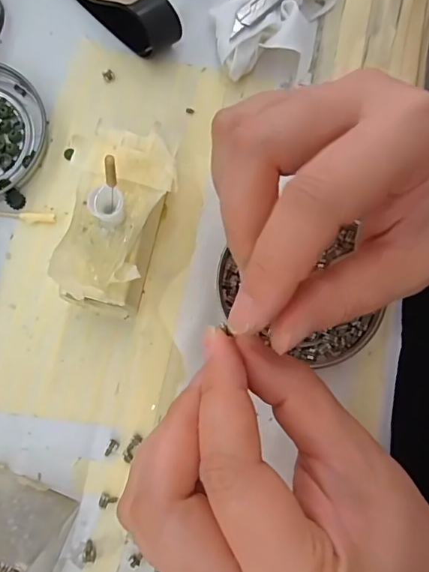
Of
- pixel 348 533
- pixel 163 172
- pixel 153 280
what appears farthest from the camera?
pixel 153 280

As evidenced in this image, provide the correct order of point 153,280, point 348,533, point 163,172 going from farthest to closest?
point 153,280
point 163,172
point 348,533

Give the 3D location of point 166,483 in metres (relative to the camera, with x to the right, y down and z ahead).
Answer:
(-0.013, 0.055, 0.128)

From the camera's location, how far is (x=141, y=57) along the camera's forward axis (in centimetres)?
24.9

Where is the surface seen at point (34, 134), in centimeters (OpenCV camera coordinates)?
(-9.6, -8.0, 24.2)

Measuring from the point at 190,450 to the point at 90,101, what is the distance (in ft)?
0.638

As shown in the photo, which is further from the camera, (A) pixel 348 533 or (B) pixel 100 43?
(B) pixel 100 43

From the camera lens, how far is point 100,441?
21.7 centimetres

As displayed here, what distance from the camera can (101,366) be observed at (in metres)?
0.222

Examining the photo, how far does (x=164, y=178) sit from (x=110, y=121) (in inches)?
2.56

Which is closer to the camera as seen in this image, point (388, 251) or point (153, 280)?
point (388, 251)

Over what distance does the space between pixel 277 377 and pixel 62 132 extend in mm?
179

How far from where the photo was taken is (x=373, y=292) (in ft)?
0.482

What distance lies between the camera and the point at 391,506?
141 millimetres

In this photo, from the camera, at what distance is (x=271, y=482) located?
0.124 m

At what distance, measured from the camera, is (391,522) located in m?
0.138

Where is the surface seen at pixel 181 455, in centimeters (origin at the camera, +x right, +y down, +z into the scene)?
(-1.0, 4.9, 13.2)

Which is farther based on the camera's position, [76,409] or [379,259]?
[76,409]

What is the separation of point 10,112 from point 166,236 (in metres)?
0.108

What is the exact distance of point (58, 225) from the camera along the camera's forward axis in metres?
0.234

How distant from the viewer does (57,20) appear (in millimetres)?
253

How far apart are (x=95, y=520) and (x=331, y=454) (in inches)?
4.99

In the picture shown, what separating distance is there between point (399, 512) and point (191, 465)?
0.216ft
